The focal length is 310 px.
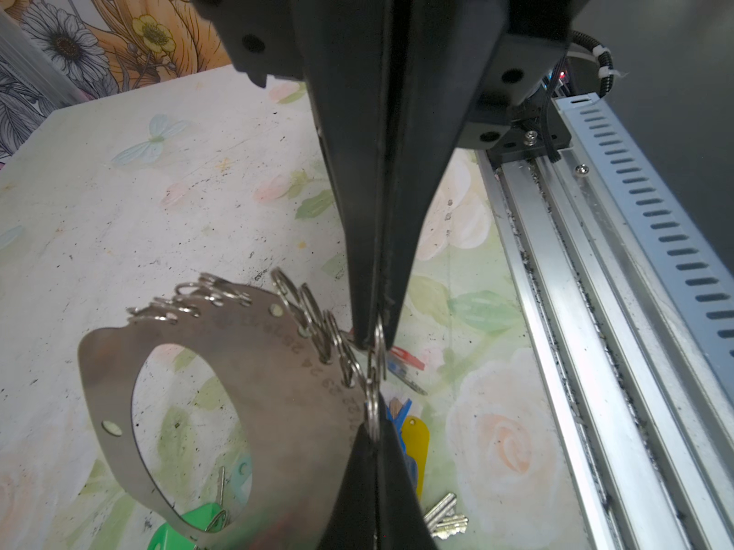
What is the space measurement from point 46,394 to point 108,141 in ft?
1.222

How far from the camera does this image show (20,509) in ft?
0.741

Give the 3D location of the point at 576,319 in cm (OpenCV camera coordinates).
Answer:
(14.0, 2.8, 20.2)

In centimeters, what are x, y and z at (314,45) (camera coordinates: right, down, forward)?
(-1.0, -4.3, 6.1)

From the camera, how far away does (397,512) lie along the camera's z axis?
64 mm

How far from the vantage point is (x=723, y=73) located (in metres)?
0.270

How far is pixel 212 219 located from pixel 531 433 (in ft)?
1.092

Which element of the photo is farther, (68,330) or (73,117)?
(73,117)

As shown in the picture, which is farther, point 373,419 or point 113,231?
point 113,231

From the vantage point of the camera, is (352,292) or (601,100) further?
(601,100)

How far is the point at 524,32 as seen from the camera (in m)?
0.082

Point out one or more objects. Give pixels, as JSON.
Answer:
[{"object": "split ring", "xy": [380, 347]}]

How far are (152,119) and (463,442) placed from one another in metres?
0.580

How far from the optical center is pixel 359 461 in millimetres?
77

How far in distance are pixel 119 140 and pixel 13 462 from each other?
1.326 ft

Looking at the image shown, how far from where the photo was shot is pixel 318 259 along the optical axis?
0.896 feet

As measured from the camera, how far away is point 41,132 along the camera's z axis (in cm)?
55.1

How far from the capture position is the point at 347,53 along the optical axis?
62 millimetres
